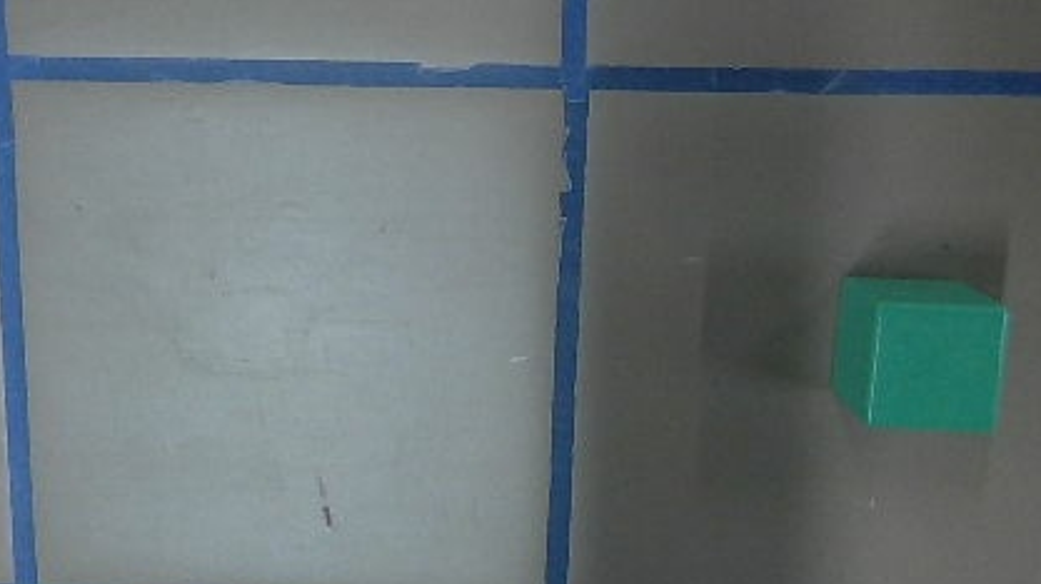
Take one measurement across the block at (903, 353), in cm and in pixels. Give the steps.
Real size ≈ 6.4 cm
Edge pixels: (835, 350), (1004, 359)
Apparent size = √((1004 − 835)² + (359 − 350)²) = 169 px
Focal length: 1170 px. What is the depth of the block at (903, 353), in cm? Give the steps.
Depth = focal length × real size ÷ apparent size = 1170 × 6.4 ÷ 169 = 44.3 cm
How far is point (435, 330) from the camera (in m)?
0.496
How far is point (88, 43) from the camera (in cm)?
47.5
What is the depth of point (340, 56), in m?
0.471
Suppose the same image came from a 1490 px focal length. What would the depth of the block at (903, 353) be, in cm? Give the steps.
Depth = focal length × real size ÷ apparent size = 1490 × 6.4 ÷ 169 = 56.4 cm
